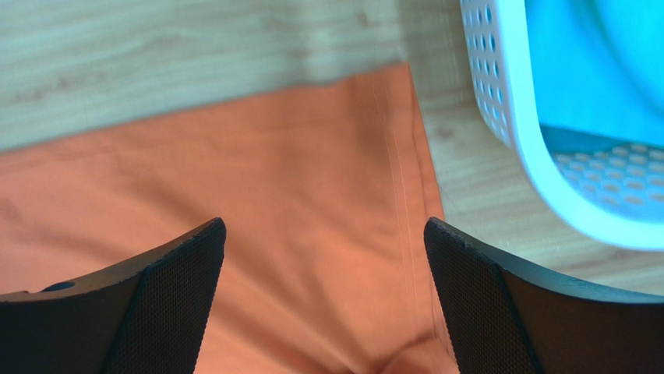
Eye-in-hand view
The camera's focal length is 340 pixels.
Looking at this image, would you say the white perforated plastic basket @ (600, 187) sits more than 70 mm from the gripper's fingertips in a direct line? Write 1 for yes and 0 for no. 1
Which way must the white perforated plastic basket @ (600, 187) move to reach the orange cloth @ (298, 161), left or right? left
